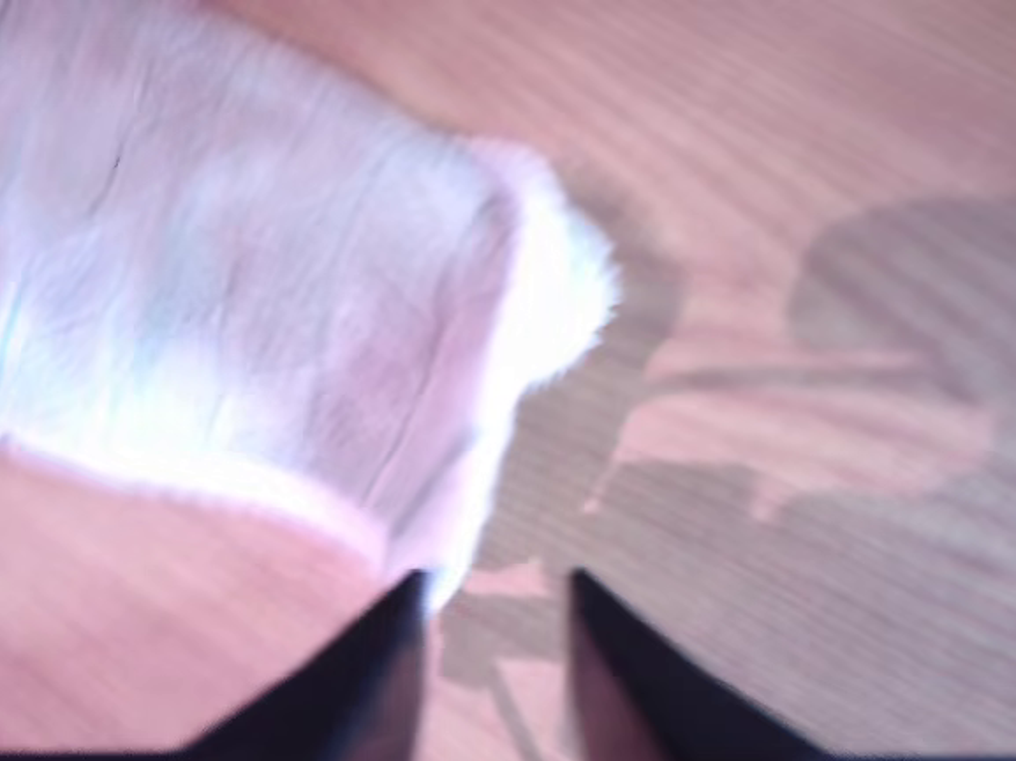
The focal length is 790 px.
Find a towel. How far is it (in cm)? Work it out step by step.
Location: (212, 280)
Opposite edges: (168, 496), (292, 50)
Size in pixels = √((292 - 168)² + (496 - 50)²) = 463 px
True size ≈ 10.6 cm
Depth = focal length × true size / size in pixels = 790 × 10.6 / 463 = 18.1 cm
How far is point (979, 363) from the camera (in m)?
0.152
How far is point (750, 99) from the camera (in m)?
0.160
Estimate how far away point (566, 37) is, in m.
0.168
